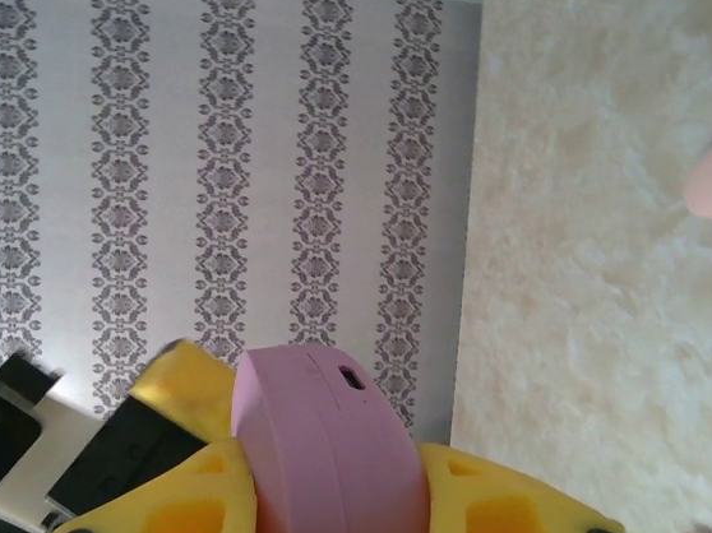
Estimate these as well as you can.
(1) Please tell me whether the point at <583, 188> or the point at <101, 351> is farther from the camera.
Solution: the point at <101, 351>
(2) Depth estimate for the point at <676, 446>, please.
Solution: approx. 36.6 centimeters
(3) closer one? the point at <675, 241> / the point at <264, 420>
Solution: the point at <264, 420>
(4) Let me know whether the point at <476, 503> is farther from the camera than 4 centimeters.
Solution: yes
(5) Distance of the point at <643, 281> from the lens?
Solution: approx. 40.3 centimeters
